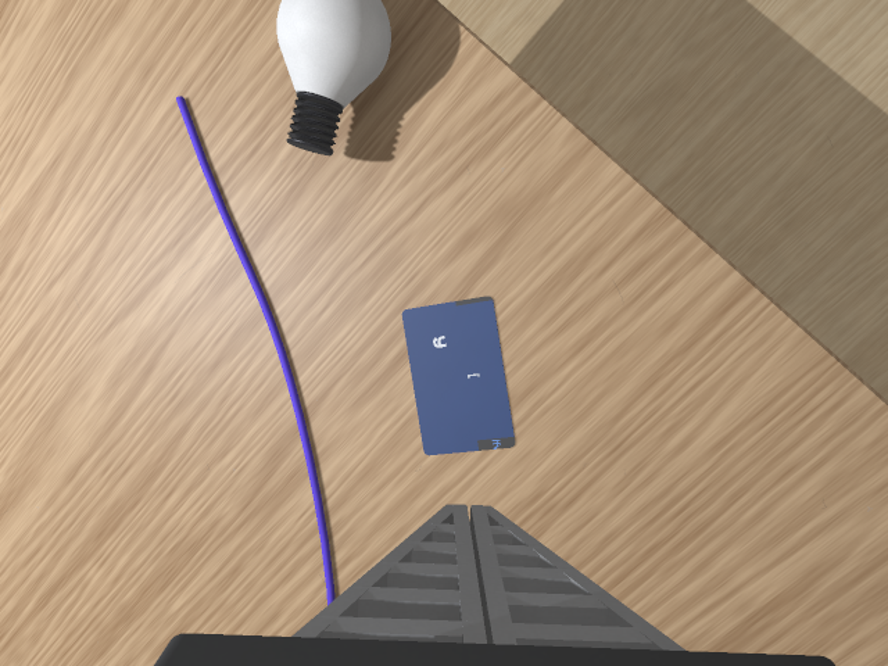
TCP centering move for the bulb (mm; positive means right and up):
(-60, +149)
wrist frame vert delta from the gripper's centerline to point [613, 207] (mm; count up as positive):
+80
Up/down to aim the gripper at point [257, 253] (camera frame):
up
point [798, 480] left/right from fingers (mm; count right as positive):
+173
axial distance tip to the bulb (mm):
179
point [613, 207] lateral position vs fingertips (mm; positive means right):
+86
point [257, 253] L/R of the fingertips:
left
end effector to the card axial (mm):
195
